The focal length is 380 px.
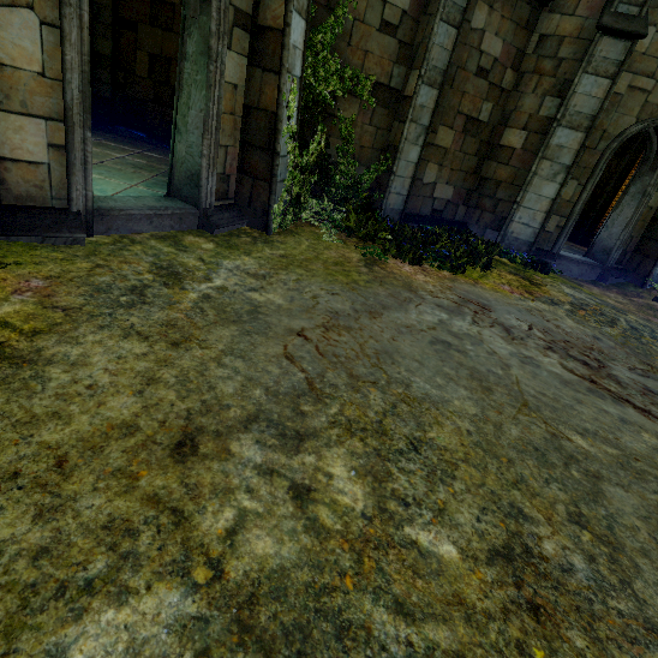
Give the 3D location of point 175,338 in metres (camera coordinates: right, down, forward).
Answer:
(-1.32, 0.07, 3.24)

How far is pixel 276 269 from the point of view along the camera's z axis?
5329 millimetres

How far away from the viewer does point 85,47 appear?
3.79 metres

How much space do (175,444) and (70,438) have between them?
58cm

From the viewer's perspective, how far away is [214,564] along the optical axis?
5.99ft

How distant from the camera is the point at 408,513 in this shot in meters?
2.40

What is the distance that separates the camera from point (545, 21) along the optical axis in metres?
9.42

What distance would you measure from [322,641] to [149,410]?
161 centimetres

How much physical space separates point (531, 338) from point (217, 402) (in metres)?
4.53

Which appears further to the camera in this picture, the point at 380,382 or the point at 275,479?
the point at 380,382

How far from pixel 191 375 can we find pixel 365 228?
458 cm

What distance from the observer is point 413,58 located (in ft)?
26.7

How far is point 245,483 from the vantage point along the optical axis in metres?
2.26

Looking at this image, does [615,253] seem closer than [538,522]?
No

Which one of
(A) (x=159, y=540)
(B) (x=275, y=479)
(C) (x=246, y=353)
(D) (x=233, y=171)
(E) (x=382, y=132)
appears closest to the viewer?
(A) (x=159, y=540)

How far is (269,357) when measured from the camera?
3.39m

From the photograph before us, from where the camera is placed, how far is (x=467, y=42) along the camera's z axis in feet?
28.8

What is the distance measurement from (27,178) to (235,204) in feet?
10.1

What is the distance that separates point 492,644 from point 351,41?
9097 millimetres

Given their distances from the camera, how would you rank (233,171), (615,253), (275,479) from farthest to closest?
(615,253) → (233,171) → (275,479)

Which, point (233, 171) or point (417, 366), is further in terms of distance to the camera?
point (233, 171)

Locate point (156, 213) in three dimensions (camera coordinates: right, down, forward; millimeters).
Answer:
(-2478, -1670, 5303)

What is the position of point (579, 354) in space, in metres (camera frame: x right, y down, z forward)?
(3.38, 0.33, 5.42)
